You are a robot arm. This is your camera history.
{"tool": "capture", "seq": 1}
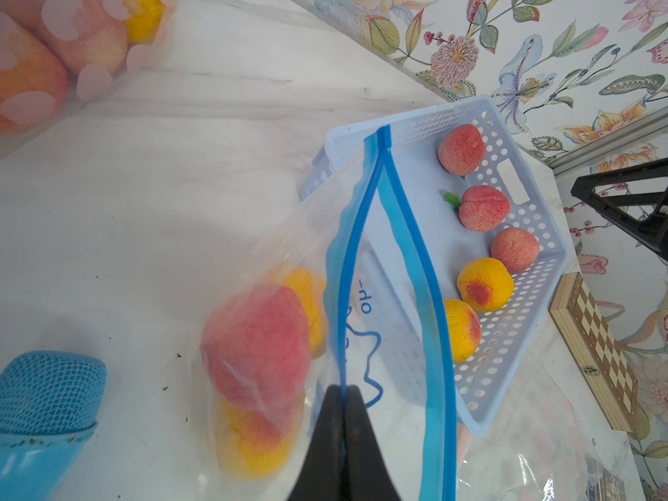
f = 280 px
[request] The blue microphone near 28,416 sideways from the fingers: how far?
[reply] Roughly 14.0 centimeters left for the blue microphone near 28,416.
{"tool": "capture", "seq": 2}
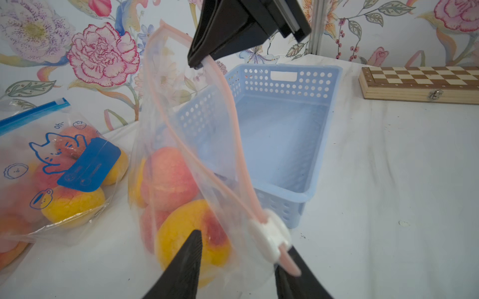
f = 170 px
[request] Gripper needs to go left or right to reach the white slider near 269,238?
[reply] Confirmed: right.
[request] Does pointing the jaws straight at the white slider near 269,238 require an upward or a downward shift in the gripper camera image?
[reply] Shift up.
